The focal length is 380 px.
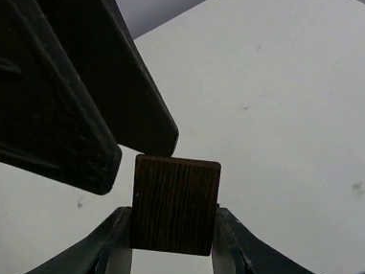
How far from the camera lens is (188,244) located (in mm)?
132

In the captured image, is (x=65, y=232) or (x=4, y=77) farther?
(x=65, y=232)

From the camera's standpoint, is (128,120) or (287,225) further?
(287,225)

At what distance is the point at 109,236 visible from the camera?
0.107 m

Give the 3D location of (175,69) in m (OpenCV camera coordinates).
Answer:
(-0.012, -0.114, 0.651)

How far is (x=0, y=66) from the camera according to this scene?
0.093 metres

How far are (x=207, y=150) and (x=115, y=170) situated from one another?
0.435 meters

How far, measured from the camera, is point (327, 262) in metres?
0.396

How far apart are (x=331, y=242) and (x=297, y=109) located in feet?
0.658

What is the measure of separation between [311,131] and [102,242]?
453mm

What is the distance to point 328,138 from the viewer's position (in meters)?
0.497

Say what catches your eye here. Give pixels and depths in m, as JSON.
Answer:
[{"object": "dark block", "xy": [175, 204], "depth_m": 0.130}]

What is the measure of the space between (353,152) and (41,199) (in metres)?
0.426

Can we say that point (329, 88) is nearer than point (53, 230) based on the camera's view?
No

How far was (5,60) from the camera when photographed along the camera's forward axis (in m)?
0.093

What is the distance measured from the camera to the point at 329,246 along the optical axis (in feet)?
1.332

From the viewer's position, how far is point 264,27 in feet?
2.213

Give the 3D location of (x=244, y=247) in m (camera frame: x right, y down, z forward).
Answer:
(0.016, 0.029, 0.097)
